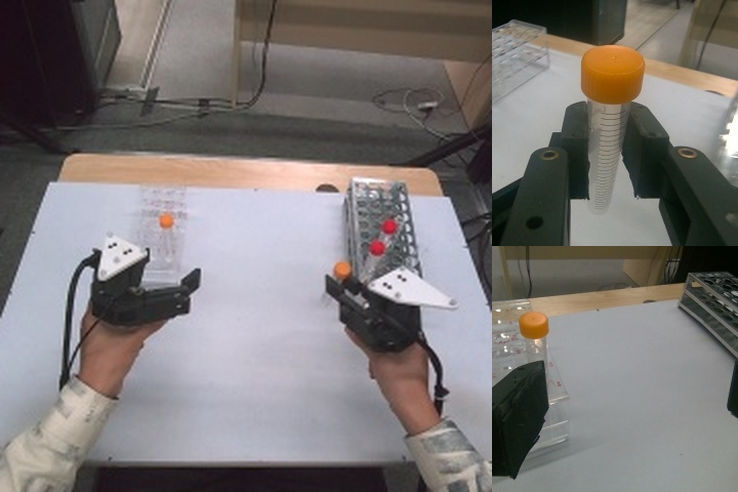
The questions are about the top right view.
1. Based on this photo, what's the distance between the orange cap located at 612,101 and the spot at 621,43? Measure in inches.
85.8
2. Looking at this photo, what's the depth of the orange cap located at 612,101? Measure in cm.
7.0
